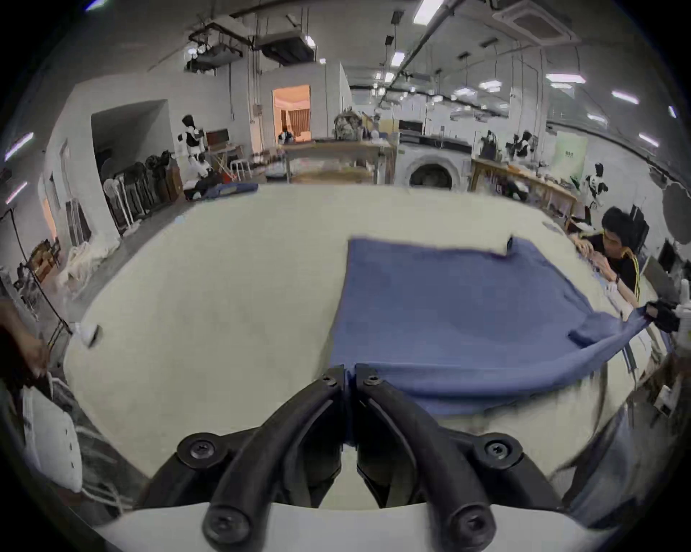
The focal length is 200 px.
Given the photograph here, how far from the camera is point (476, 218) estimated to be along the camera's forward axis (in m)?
0.665

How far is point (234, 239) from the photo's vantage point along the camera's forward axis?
50.6 centimetres

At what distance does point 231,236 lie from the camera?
51.8 cm

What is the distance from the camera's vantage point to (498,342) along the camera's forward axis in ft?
0.890

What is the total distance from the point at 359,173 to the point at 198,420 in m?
1.932

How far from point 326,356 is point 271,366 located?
0.260 ft

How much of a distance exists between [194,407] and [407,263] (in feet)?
1.535

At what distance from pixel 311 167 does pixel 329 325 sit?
195.2 centimetres

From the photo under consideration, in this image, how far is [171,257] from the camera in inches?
17.16

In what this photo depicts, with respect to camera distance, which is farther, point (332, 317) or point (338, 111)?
point (338, 111)

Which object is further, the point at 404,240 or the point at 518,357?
the point at 404,240

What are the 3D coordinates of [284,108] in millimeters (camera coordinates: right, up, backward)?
(-1901, 5233, -4780)

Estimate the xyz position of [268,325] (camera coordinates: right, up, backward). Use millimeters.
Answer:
(-122, -78, -305)

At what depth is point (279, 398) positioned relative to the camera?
22.2cm

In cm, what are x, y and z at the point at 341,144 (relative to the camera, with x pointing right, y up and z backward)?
(-3.5, 98.1, -131.8)

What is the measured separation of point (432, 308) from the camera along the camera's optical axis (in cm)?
33.7

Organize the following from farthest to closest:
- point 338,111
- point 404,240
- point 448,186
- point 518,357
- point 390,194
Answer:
1. point 338,111
2. point 448,186
3. point 390,194
4. point 404,240
5. point 518,357

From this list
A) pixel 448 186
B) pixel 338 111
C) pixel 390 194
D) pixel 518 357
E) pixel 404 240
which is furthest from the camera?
pixel 338 111

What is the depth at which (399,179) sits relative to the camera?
1398mm

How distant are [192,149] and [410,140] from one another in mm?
3425

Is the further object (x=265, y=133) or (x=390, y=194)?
(x=265, y=133)

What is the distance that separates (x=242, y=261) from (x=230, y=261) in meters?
0.030

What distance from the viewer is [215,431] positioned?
17.3 centimetres
